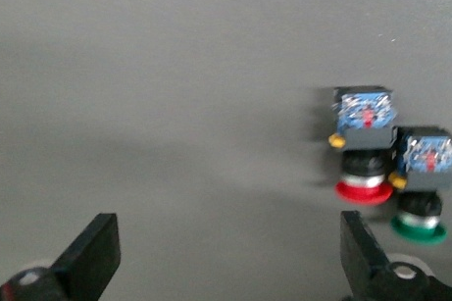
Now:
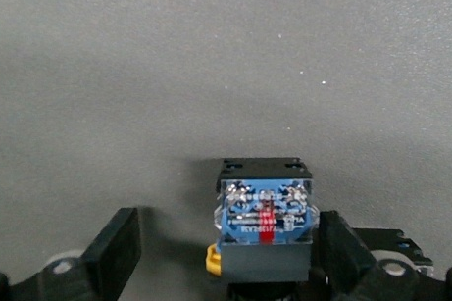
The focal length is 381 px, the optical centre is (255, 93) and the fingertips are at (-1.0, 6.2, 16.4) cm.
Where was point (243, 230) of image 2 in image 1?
[354, 121]
